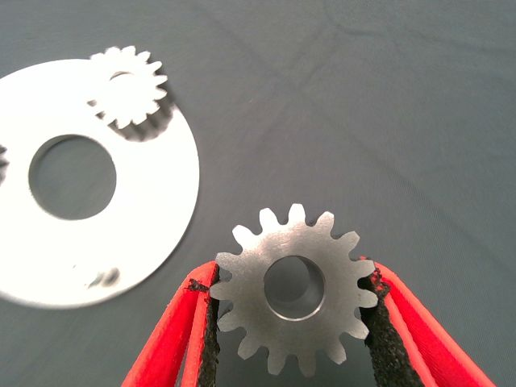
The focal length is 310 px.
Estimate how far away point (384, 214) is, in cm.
19.7
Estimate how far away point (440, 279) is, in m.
0.195
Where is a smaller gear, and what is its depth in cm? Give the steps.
Pixel: (131, 102)
Edges: (127, 138), (132, 46)
Size in pixels = √((132 - 127)² + (138 - 46)²) = 92 px
Real size ≈ 5.0 cm
Depth = focal length · real size / size in pixels = 310 · 5.0 / 92 = 16.8 cm
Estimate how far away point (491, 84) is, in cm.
21.5
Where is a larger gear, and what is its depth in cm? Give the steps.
Pixel: (300, 336)
Edges: (286, 223), (301, 371)
Size in pixels = √((301 - 286)² + (371 - 223)²) = 149 px
Real size ≈ 3.5 cm
Depth = focal length · real size / size in pixels = 310 · 3.5 / 149 = 7.3 cm
